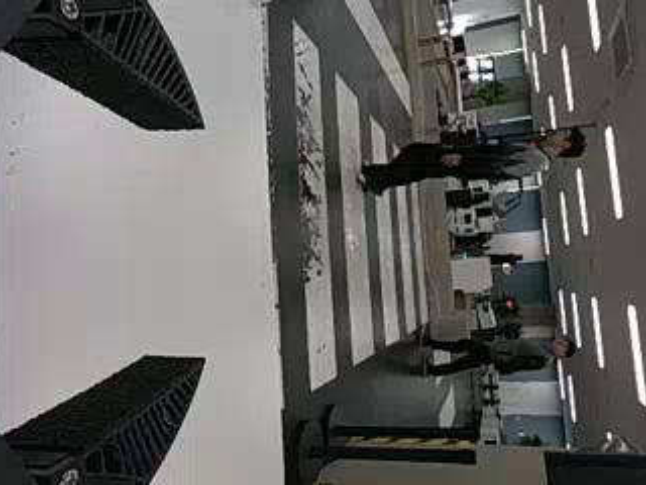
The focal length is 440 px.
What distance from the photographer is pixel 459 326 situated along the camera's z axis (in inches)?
254.18

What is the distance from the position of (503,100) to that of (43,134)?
12.890 metres

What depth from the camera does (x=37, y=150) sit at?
36.3 cm

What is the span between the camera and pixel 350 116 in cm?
366.0

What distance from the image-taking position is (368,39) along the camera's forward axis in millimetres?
4491

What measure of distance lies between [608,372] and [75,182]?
8.528m

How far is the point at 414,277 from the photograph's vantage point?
5562mm

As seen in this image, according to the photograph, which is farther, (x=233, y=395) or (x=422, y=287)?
(x=422, y=287)

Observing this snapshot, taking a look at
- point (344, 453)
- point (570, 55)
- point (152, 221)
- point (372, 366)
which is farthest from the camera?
point (570, 55)

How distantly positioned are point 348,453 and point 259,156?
77.65 inches

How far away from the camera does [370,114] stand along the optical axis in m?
4.281

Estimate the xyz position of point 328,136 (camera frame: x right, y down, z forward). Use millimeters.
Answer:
(42, -758, 3139)

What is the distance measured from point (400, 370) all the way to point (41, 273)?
441.5 centimetres

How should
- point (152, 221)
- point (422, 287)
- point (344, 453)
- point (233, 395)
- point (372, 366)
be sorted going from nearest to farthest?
point (152, 221) → point (233, 395) → point (344, 453) → point (372, 366) → point (422, 287)

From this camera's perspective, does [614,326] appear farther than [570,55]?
No

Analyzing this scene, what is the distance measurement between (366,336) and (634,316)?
4036 millimetres

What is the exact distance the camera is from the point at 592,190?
6.944 m

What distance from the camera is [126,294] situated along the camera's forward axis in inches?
16.98

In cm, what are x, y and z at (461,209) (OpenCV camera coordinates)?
(290.5, -70.0, 898.4)

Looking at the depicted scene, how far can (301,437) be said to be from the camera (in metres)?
2.279

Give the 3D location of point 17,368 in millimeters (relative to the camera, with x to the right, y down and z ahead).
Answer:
(-220, 91, 334)

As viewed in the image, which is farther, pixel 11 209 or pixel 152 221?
pixel 152 221

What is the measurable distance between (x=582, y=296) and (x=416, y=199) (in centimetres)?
479.7
